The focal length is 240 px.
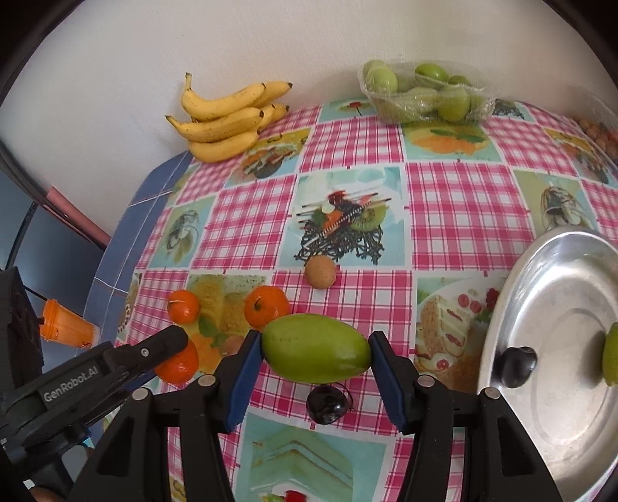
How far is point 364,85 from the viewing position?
0.229 meters

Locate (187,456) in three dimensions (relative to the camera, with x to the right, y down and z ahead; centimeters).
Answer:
(-3.3, 4.9, 4.2)

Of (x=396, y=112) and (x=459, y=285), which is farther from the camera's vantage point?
(x=396, y=112)

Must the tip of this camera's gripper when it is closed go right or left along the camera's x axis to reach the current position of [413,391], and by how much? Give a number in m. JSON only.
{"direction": "right", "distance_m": 0.035}

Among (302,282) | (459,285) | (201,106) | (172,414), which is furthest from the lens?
(201,106)

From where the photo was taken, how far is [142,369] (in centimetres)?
10.6

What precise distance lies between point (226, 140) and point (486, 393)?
43.8 cm

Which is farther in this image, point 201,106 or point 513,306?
point 201,106

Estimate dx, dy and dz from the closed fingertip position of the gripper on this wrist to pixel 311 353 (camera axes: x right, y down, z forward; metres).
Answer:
(-0.002, 0.001, -0.024)

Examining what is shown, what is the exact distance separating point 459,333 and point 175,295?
25.8 cm

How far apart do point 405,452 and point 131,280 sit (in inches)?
17.70

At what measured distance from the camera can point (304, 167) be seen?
27.0cm

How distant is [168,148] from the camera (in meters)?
0.496

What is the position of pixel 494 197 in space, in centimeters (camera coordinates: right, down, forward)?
(17.3, -7.2, 17.0)

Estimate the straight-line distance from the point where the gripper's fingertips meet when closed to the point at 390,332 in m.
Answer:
0.065

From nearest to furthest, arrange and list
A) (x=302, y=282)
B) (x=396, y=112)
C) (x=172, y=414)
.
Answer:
(x=172, y=414) → (x=302, y=282) → (x=396, y=112)

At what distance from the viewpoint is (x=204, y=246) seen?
0.280m

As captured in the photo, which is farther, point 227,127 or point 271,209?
point 227,127

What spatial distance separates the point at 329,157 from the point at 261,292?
186 mm

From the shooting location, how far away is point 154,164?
544 mm

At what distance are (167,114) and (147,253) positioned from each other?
0.355m

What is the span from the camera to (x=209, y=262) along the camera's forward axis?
0.857 feet

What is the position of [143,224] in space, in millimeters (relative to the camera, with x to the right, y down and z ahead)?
(-361, -102, 404)

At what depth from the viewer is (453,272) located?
162 millimetres

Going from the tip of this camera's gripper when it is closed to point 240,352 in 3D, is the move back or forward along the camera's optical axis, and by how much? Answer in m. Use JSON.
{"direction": "back", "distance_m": 0.031}

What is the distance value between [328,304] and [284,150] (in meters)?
0.238

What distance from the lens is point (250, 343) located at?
4.13 inches
